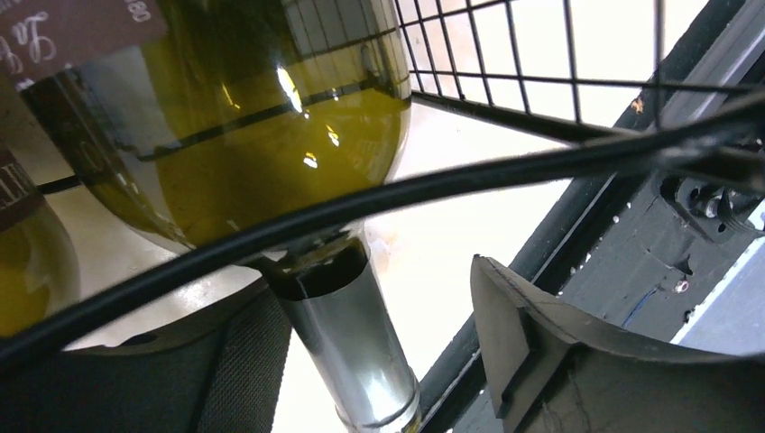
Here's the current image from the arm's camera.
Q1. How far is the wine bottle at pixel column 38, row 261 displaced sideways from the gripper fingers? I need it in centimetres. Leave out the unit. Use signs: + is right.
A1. -7.6

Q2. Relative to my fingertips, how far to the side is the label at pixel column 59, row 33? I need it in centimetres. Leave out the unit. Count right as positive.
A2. -4.5

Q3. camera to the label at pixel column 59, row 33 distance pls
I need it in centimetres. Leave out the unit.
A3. 5.3

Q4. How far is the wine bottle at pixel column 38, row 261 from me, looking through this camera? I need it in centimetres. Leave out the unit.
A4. 8.3

